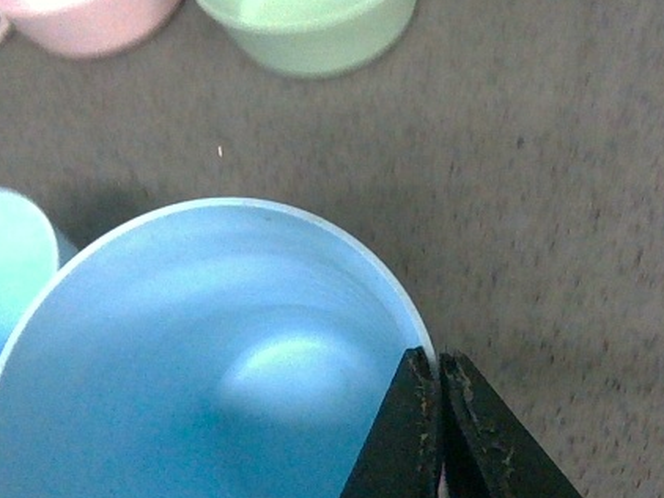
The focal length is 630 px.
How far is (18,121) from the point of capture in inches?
13.65

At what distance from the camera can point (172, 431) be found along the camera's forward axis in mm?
151

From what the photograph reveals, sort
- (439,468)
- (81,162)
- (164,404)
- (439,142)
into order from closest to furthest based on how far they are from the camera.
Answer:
(439,468) → (164,404) → (439,142) → (81,162)

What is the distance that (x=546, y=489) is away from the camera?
0.221 feet

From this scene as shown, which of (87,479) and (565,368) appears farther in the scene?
(565,368)

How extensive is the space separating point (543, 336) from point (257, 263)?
0.460ft

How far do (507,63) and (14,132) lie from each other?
0.262 meters

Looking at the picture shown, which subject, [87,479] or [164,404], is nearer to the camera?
[87,479]

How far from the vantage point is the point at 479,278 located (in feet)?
0.823

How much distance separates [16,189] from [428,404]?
302 millimetres

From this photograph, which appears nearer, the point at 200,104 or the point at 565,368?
the point at 565,368

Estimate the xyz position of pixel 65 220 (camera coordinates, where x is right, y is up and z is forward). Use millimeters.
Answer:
(-129, 14, 308)

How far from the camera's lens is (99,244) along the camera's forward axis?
4.72 inches

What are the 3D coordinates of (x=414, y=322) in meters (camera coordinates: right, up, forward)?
(0.013, -0.011, 0.098)

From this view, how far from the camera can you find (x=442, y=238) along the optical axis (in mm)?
263

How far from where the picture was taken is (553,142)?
0.895 ft

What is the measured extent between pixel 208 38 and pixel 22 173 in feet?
0.399

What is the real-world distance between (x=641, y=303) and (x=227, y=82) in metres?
0.225

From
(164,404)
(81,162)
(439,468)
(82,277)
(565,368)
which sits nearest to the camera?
(439,468)

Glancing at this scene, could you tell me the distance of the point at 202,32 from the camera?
0.351 meters

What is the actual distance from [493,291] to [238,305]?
129 millimetres

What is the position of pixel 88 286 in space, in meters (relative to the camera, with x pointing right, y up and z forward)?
(-0.047, -0.007, 0.124)

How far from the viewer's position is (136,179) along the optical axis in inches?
12.25
